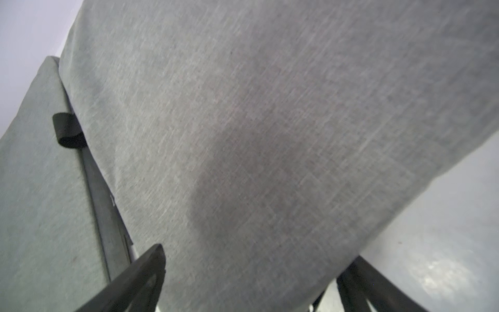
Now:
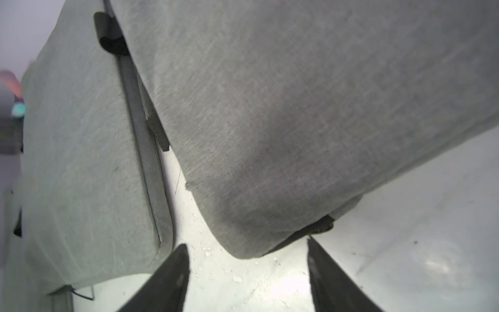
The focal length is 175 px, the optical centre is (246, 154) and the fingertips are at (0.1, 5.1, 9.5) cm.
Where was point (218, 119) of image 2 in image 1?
[178, 211]
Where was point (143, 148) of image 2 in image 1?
[104, 229]
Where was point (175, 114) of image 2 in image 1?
[135, 208]
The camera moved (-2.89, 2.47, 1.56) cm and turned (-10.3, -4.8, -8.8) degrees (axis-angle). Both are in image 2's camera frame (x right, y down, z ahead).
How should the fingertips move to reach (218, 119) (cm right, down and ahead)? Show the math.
Same point in image 1: (178, 211)
Lens distortion: small, but non-square pixels can throw off triangulation
Estimated depth ≈ 12.8 cm
Right of the camera ≈ -2.0 cm
Down from the camera ≈ -2.4 cm
Offset = (right, down, depth) - fingertips = (-2.0, -2.4, 12.8) - (0.1, 5.1, 9.5) = (-2.1, -7.5, 3.3) cm
Between the fingers? no
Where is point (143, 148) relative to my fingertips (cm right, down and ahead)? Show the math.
Same point in image 1: (104, 229)
Lens distortion: small, but non-square pixels can throw off triangulation
Estimated depth ≈ 20.0 cm
Right of the camera = (x - centre x) · depth / focal length = (143 - 246) · 20.0 / 175 = -11.8 cm
Down from the camera = (y - centre y) · depth / focal length = (148 - 154) · 20.0 / 175 = -0.7 cm
Offset = (right, down, depth) - fingertips = (-11.8, -0.7, 20.0) - (0.1, 5.1, 9.5) = (-11.9, -5.8, 10.5) cm
Between the fingers? no
